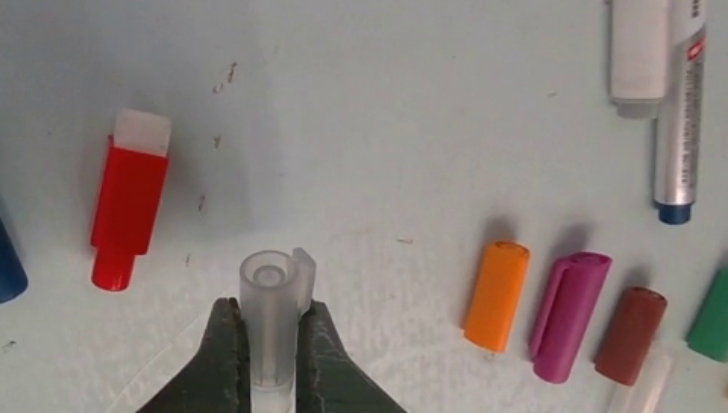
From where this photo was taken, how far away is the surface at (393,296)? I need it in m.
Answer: 0.185
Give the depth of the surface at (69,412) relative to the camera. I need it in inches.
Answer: 6.3
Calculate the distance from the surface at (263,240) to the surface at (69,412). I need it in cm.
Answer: 6.8
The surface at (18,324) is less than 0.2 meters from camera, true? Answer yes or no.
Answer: Yes.
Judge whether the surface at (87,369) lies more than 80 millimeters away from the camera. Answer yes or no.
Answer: Yes.
